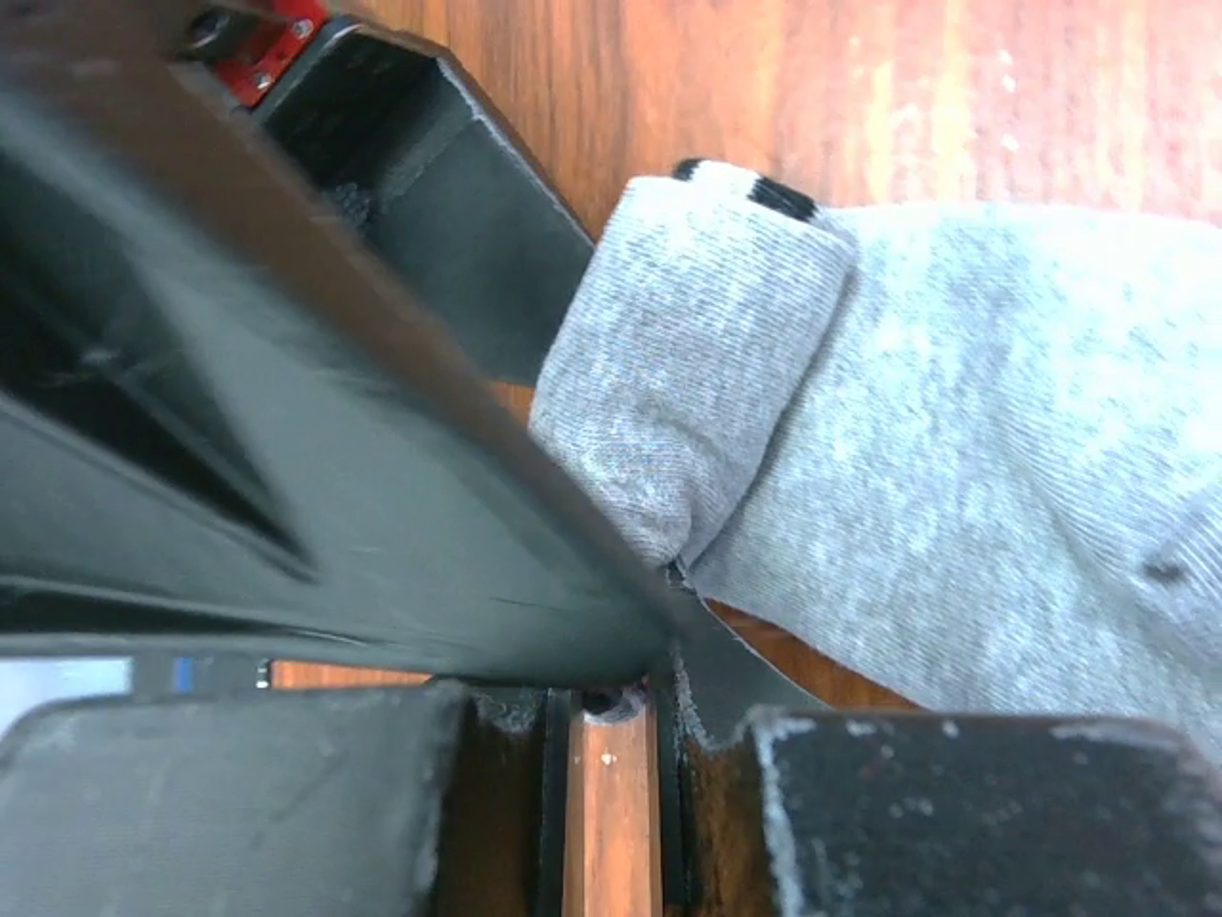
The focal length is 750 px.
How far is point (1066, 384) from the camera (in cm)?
11.6
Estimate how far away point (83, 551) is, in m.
0.073
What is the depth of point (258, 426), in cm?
6.5
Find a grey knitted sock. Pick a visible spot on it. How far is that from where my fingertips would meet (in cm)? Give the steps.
Where the fingertips would meet: pixel (619, 561), depth ~ 14.9 cm
Grey knitted sock: pixel (978, 514), depth ~ 12.6 cm
Ahead = object depth - fingertip depth = 12.6 - 14.9 = -2.3 cm
Right of the fingertips ~ 6.1 cm
Down from the fingertips ~ -1.0 cm
Distance = sqrt(ahead**2 + right**2 + down**2) = sqrt((-2.3)**2 + 6.1**2 + (-1.0)**2) = 6.6 cm
